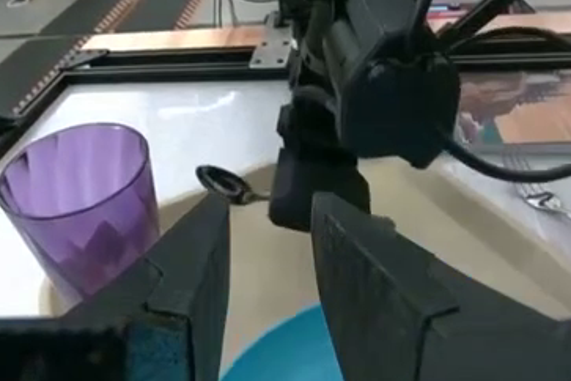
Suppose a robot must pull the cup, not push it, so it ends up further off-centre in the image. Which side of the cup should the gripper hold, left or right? Left.
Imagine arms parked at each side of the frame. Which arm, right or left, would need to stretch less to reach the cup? Left.
